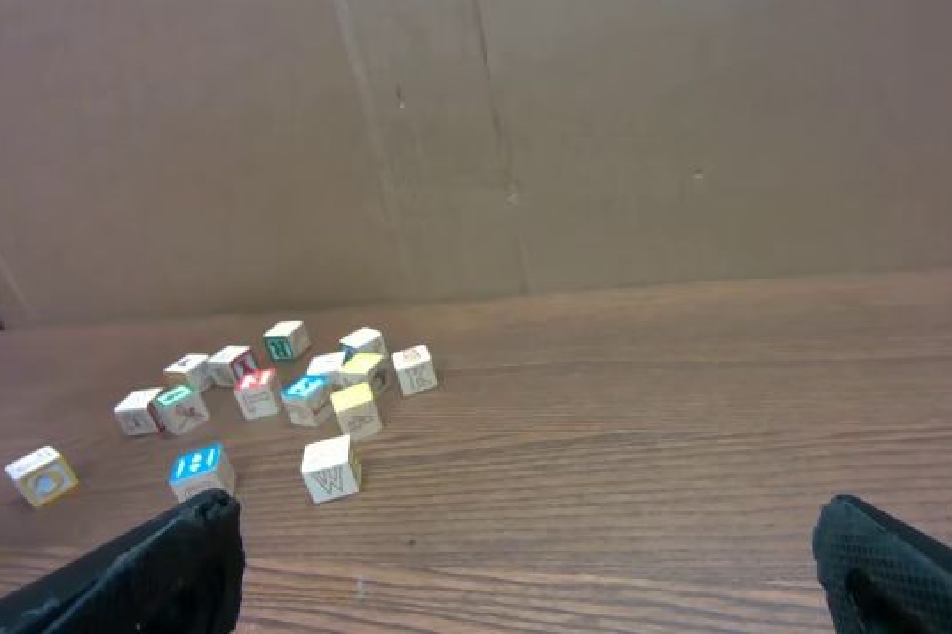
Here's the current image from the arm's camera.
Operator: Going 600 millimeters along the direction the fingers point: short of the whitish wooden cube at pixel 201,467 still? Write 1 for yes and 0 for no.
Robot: 0
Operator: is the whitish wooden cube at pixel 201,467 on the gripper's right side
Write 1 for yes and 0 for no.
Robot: 0
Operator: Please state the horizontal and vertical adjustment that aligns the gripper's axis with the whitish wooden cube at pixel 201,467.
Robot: left 238 millimeters, down 192 millimeters
